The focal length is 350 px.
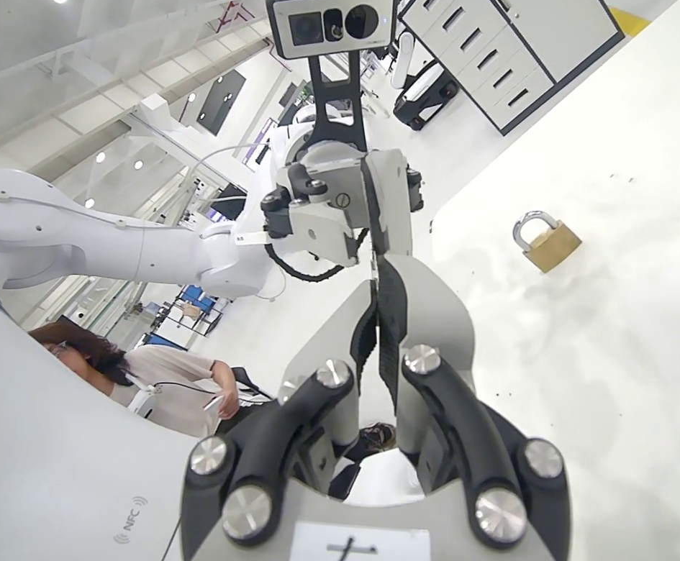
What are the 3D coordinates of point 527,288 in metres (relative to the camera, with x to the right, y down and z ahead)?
(0.186, 0.007, 0.328)

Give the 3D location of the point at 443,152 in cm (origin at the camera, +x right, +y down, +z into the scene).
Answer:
(79.4, -98.2, 255.5)

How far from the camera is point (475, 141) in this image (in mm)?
2228

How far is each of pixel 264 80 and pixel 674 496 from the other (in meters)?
6.142

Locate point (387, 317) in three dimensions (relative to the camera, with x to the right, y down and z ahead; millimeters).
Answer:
(17, 12, 116)

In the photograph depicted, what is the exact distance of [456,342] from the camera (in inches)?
3.80

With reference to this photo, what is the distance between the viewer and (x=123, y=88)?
436.5cm

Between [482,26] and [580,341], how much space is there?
186.8cm

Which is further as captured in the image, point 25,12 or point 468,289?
point 25,12

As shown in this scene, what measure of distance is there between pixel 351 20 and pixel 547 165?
335 millimetres

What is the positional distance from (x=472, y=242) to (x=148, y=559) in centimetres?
48.9

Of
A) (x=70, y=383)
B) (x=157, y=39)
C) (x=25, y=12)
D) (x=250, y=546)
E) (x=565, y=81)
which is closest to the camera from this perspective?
(x=250, y=546)

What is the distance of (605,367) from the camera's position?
227 mm

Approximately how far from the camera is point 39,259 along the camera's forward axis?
0.449m

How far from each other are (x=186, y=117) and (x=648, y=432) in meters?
6.288

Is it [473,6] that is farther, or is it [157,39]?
[157,39]

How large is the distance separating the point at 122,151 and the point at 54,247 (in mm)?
5161

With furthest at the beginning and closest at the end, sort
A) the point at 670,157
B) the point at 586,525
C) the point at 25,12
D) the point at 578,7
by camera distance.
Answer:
the point at 25,12 > the point at 578,7 > the point at 670,157 > the point at 586,525

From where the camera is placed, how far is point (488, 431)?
2.67 inches

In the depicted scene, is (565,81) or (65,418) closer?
(65,418)

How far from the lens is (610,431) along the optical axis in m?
0.203

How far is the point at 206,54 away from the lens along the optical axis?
5.135m

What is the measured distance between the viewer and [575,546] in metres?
0.187
